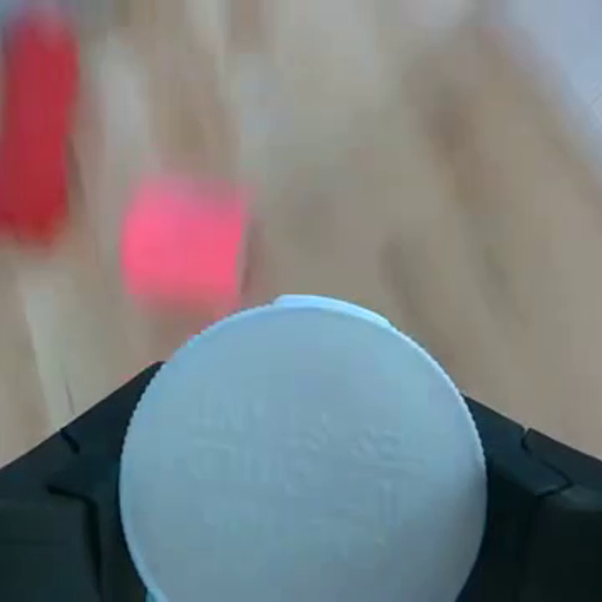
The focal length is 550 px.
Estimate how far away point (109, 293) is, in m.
0.270
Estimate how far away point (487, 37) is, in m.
0.284
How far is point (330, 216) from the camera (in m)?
0.271
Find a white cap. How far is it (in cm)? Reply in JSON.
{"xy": [301, 484], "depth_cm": 6.3}
